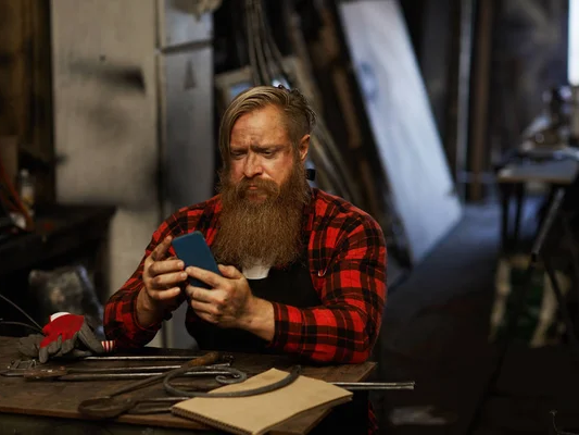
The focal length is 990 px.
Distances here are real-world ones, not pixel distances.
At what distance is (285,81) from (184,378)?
378cm

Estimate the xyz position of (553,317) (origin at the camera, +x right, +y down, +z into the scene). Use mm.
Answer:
(1662, 626, 6260)

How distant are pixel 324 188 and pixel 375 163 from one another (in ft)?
5.80

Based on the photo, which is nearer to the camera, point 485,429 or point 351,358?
point 351,358

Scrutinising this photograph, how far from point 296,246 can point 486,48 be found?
870cm

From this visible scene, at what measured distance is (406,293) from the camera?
735 cm

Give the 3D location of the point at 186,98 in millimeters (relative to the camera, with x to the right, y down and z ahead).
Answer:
(-524, -604, 5026)

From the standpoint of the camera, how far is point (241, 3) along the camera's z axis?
617 centimetres

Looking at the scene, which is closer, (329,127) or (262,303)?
(262,303)

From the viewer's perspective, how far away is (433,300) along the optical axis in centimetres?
711

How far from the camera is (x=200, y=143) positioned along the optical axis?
17.0 ft

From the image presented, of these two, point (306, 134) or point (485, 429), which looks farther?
point (485, 429)

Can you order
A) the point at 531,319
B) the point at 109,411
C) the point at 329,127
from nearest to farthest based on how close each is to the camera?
1. the point at 109,411
2. the point at 531,319
3. the point at 329,127

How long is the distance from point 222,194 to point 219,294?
0.66 m

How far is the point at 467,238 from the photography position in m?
9.33

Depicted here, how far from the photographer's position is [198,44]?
16.8 ft

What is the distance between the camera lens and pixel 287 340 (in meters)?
2.57

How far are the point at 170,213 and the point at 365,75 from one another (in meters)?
3.42

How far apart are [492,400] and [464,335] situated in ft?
3.98

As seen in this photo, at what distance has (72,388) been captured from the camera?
2.42 meters

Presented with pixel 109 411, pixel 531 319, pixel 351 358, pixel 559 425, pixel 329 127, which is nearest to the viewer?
pixel 109 411

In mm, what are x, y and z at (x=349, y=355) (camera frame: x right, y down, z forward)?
(159, 366, 2640)

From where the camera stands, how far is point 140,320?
9.02ft
